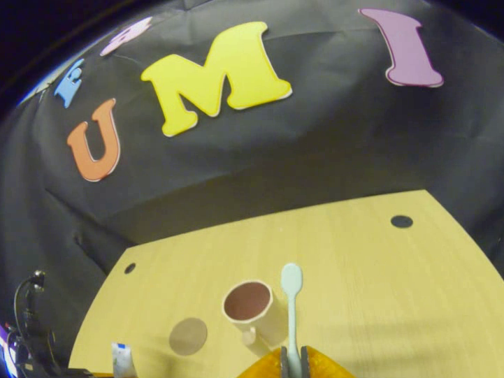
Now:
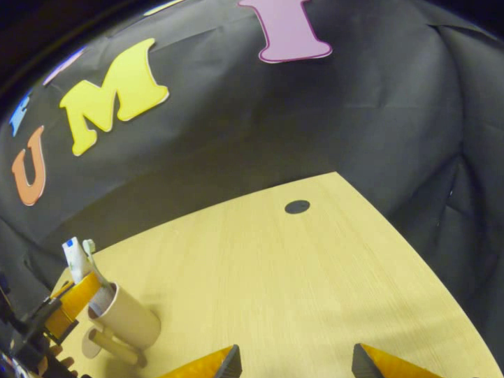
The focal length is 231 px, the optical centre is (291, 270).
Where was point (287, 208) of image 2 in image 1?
[393, 221]
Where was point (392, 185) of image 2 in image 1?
[471, 208]
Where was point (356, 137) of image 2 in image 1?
[449, 163]
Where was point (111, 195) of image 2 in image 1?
[207, 182]
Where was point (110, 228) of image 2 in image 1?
[197, 215]
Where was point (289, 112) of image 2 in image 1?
[401, 133]
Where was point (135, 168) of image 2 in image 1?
[241, 159]
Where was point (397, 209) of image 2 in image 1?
[469, 229]
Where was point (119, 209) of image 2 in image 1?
[213, 196]
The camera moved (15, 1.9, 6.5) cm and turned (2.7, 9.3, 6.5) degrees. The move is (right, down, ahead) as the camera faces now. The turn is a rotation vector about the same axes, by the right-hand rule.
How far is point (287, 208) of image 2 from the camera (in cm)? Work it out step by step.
Same point in image 1: (393, 221)
Lens distortion: too large to triangulate
Depth by eye ~ 45.5 cm
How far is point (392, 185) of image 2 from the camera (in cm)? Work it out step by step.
Same point in image 1: (471, 208)
Lens distortion: too large to triangulate
Depth by eye ~ 55.3 cm
